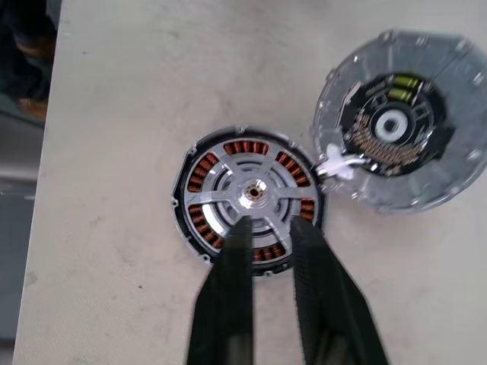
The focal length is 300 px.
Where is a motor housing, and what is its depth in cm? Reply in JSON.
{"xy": [194, 229], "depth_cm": 15.3}
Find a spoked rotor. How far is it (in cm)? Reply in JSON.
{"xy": [251, 194], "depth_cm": 17.2}
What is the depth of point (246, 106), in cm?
23.5
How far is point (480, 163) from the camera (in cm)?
12.3
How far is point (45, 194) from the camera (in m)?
0.18
